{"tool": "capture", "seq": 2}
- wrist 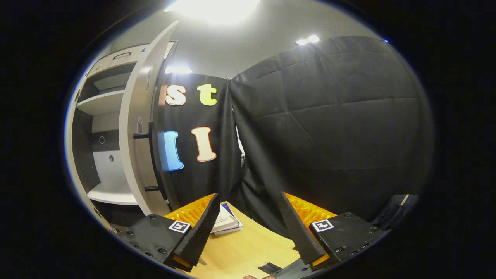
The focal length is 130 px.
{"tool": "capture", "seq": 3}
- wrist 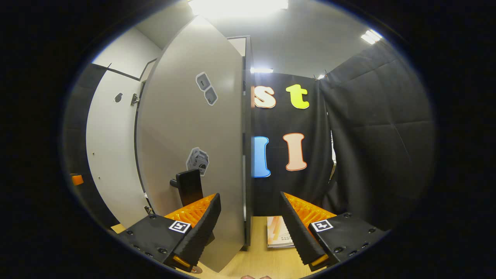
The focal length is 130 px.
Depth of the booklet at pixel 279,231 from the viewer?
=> Close to 44.5 cm.
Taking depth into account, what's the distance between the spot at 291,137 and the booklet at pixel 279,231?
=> The distance is about 70.2 cm.
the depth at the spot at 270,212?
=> Close to 79.3 cm.
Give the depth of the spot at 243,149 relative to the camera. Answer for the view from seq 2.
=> Maybe 107.1 cm.
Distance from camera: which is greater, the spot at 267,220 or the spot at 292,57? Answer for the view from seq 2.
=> Farther: the spot at 267,220
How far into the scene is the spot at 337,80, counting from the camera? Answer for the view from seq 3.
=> Depth: 67.8 cm.
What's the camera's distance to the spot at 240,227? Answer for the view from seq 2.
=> It's roughly 51.1 cm from the lens.
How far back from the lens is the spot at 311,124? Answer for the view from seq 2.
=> I'd say 59.5 cm.
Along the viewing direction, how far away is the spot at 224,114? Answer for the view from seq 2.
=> Approximately 112.2 cm.
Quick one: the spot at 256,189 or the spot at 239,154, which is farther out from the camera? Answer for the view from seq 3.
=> The spot at 256,189 is the farther one.
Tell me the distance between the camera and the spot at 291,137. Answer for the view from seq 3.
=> Estimated at 86.4 cm.
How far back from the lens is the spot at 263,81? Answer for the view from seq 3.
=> Close to 90.8 cm.
